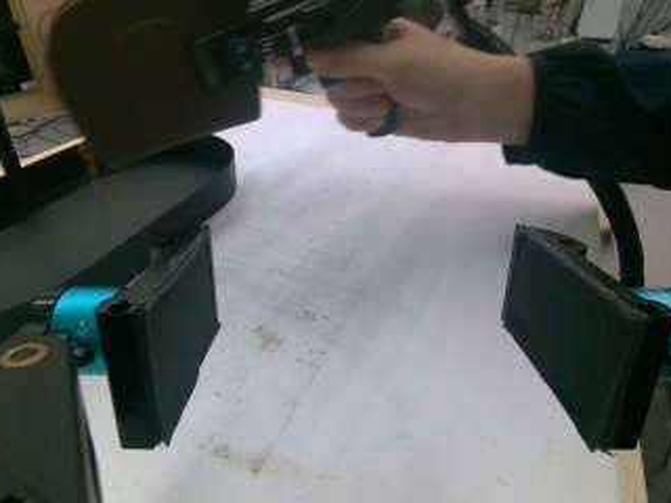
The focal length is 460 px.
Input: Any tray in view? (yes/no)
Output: yes
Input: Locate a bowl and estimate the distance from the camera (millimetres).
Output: I can't tell, because I don't see any bowl.
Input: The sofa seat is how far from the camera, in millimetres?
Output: I can't tell, because I don't see any sofa seat.
